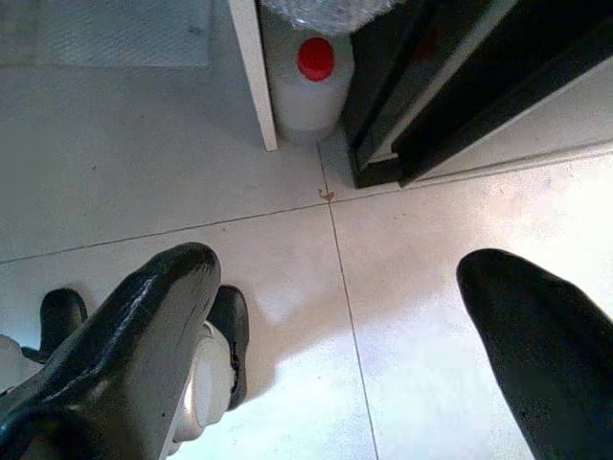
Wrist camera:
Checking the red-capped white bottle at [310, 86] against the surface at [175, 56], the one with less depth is the red-capped white bottle at [310, 86].
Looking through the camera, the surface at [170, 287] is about 3 inches away.
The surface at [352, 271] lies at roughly 26 inches from the camera.
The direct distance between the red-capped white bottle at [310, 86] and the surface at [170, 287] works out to 18 inches.
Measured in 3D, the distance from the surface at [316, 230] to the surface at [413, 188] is 7 inches.
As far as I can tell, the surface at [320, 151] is 27 inches from the camera.
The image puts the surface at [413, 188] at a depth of 27 inches.
